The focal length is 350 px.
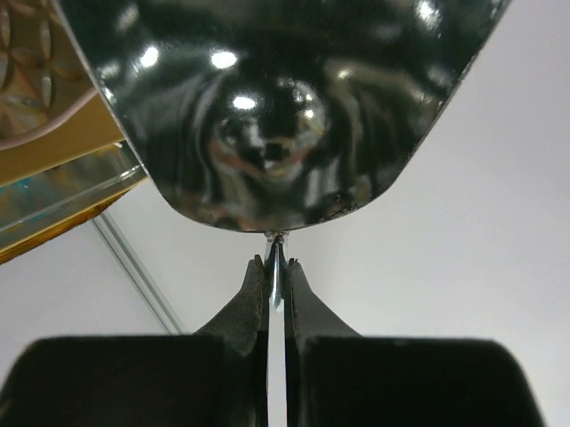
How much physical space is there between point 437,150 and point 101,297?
626 mm

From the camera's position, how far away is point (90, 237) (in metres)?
0.673

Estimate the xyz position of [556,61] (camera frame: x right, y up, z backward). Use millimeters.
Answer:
(235, 132, -297)

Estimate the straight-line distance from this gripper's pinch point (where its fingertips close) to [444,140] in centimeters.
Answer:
29.0

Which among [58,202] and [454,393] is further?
[58,202]

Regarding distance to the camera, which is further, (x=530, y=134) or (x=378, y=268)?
(x=378, y=268)

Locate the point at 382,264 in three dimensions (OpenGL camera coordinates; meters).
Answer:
(0.129, -0.065, -0.453)

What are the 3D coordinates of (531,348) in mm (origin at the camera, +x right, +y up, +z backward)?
(288, -156, -401)

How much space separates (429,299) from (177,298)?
48.5 cm

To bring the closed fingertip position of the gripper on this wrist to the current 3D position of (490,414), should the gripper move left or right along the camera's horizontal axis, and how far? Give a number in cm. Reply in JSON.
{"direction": "right", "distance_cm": 2.0}

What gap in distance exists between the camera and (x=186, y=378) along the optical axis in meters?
0.032

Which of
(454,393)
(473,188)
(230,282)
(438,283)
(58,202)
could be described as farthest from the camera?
(230,282)

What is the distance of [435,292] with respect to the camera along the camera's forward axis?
432mm

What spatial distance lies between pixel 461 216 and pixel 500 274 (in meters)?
0.080

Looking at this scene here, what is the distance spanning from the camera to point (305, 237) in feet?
1.620

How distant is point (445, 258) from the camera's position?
1.342 feet

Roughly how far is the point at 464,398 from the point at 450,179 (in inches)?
15.11

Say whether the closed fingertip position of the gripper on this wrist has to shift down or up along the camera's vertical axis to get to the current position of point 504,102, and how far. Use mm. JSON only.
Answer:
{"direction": "up", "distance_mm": 126}

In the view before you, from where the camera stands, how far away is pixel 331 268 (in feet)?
1.616

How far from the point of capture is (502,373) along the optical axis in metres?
0.032

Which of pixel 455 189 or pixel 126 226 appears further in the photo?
pixel 126 226

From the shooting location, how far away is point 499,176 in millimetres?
350

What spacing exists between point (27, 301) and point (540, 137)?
0.739 metres

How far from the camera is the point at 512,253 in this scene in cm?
37.2

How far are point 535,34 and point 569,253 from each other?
214 mm

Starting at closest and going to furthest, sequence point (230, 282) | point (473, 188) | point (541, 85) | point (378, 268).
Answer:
point (541, 85) < point (473, 188) < point (378, 268) < point (230, 282)

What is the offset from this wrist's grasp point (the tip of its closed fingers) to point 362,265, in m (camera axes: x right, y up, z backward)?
(0.107, -0.048, -0.319)
